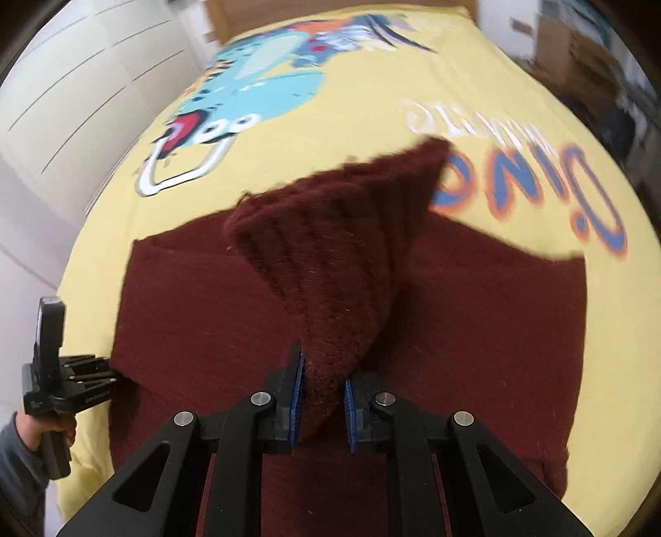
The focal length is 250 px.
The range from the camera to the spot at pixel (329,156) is 11.6 inches.
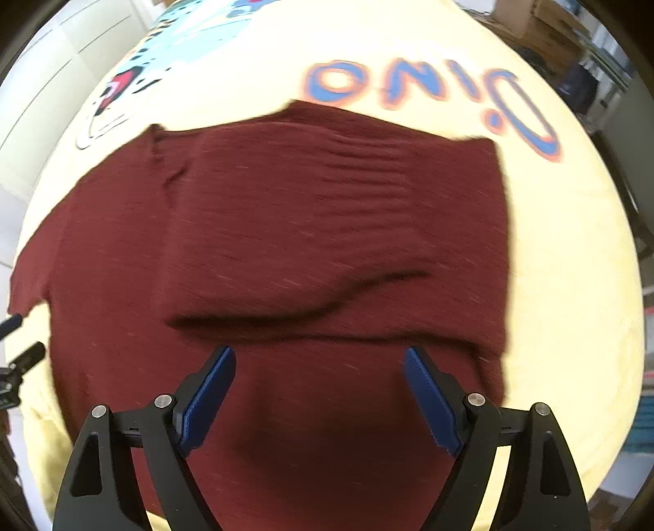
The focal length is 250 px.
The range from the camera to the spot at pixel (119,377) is 6.7 inches.
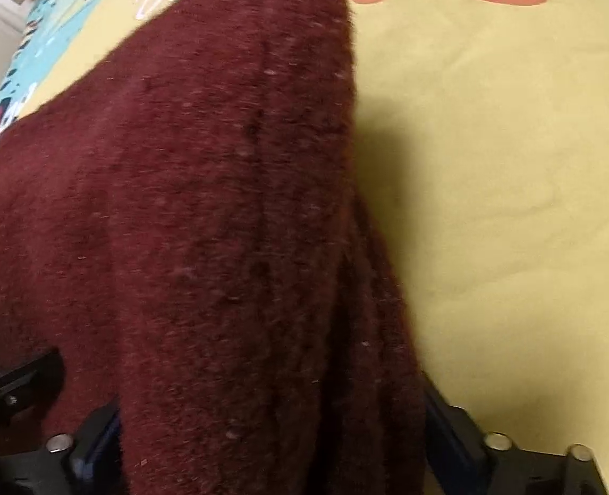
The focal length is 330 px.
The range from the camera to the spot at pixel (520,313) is 3.7 inches.
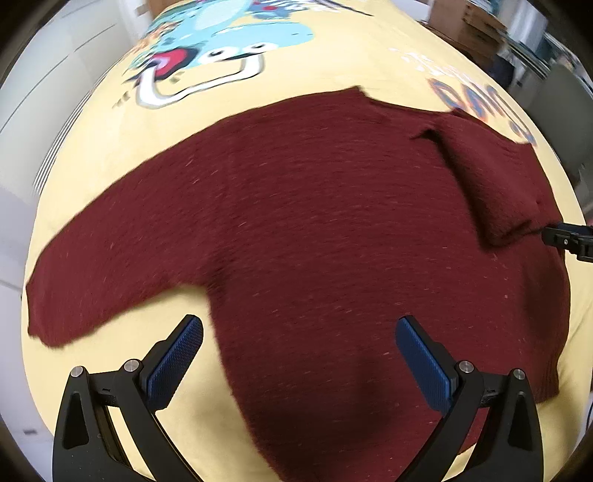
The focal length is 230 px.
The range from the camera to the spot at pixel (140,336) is 6.0 inches.
